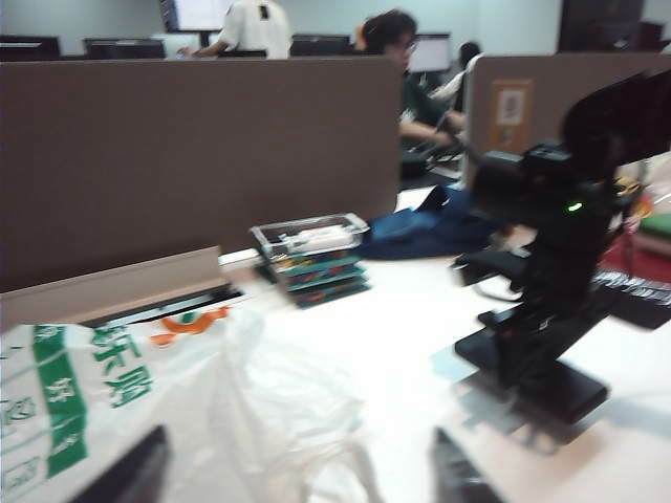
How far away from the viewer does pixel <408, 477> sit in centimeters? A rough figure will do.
Approximately 41 centimetres

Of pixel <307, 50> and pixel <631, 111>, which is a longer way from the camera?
Pixel <307, 50>

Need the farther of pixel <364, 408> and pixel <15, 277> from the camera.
Pixel <15, 277>

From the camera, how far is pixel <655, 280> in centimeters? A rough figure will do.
Approximately 74 centimetres

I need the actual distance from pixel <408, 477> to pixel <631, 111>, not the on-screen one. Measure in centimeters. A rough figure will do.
Approximately 33 centimetres

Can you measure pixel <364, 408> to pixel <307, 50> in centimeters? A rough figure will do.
Approximately 404 centimetres

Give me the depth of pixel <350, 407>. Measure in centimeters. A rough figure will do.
Approximately 45 centimetres

